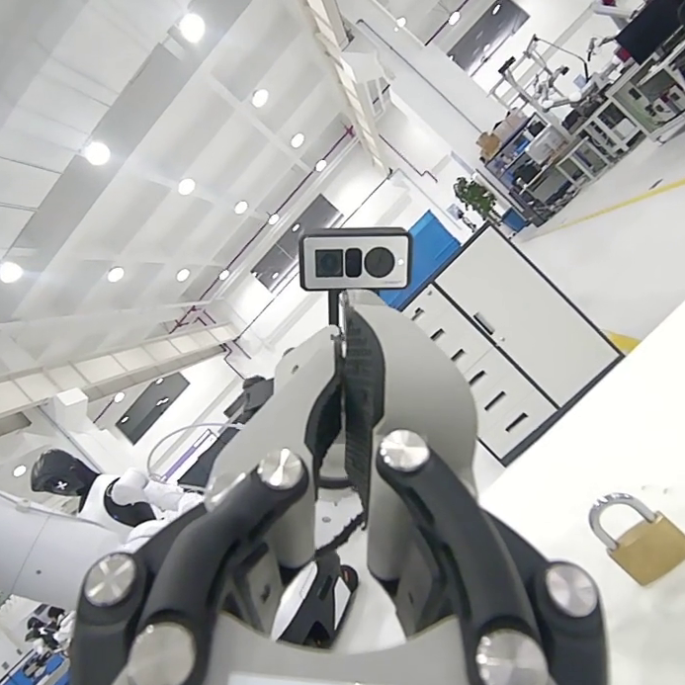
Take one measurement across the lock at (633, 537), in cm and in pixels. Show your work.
True span ≈ 4.3 cm
Endpoints: (612, 560), (658, 512)
Span in pixels = √((658 - 612)² + (560 - 512)²) = 66 px
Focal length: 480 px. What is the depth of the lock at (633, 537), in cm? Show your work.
Distance from the camera = focal length × true span / span in pixels = 480 × 4.3 / 66 = 31.3 cm
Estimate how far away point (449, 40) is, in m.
5.749
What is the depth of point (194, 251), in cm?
601.1
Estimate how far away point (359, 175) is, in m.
6.151
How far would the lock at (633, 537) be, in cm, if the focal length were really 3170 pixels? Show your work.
Distance from the camera = focal length × true span / span in pixels = 3170 × 4.3 / 66 = 206.5 cm
